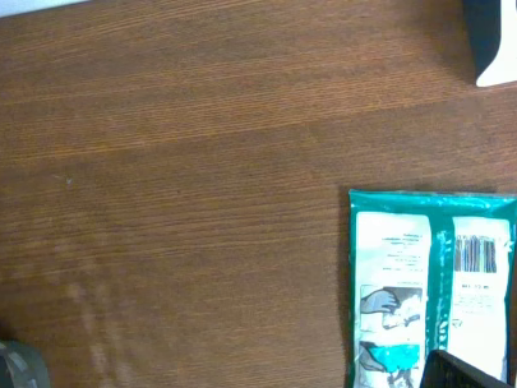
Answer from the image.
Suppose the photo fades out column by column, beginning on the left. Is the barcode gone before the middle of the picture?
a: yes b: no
b: no
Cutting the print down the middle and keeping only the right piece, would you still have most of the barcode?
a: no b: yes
b: yes
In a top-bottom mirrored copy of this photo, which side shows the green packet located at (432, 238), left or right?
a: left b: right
b: right
